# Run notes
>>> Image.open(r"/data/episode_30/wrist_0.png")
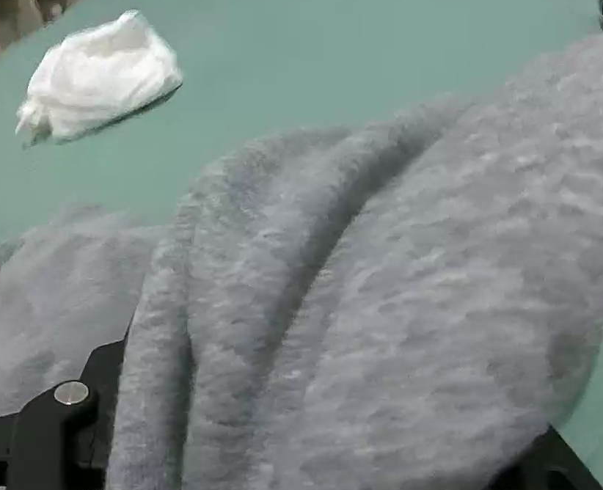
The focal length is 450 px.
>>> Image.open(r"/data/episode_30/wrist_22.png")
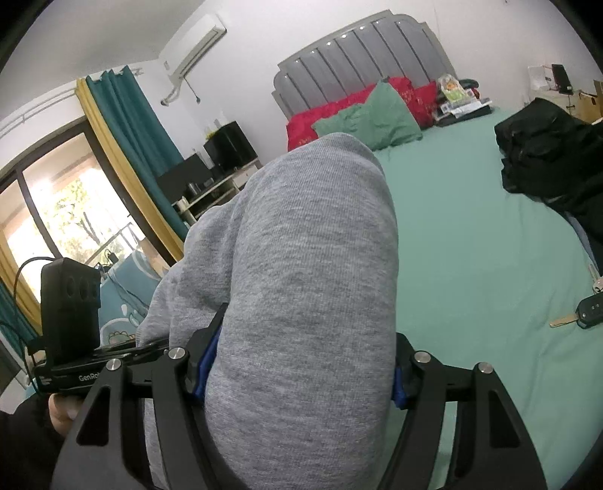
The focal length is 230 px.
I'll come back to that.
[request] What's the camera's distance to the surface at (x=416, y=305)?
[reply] It's roughly 27.3 centimetres from the lens.
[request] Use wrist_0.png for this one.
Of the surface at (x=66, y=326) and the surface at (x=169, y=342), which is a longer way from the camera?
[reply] I think the surface at (x=66, y=326).
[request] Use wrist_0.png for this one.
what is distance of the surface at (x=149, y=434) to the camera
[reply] 7.2 centimetres or so.
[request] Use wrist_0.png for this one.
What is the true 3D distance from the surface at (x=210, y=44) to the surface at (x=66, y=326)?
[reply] Around 50.0 centimetres, point to point.
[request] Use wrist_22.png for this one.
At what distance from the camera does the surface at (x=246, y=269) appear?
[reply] 9.3 centimetres, roughly.
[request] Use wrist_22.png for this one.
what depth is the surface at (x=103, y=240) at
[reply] 226.6 centimetres or so.
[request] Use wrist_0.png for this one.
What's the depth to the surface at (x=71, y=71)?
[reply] The depth is 46.3 centimetres.
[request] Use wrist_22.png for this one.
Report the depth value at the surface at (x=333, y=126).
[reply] Somewhere near 121.3 centimetres.
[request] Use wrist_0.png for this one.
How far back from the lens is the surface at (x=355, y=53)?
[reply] It's 51.3 centimetres away.
